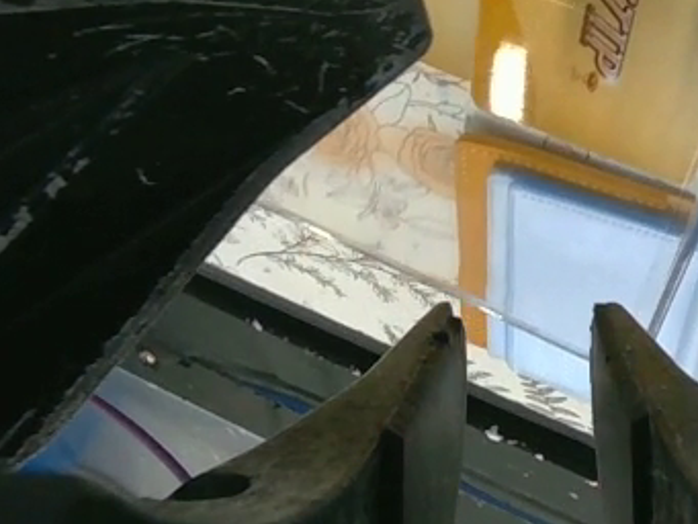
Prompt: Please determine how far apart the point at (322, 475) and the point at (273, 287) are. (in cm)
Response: 28.9 cm

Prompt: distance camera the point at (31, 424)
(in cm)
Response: 10.9 cm

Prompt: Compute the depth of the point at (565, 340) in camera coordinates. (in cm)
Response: 26.7 cm

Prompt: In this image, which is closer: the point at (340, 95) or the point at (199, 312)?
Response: the point at (340, 95)

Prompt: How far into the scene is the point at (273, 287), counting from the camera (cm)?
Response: 36.8 cm

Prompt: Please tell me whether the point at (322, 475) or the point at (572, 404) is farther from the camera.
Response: the point at (572, 404)

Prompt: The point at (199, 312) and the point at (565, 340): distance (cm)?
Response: 20.3 cm

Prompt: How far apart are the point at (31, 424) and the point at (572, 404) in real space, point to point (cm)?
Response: 23.6 cm

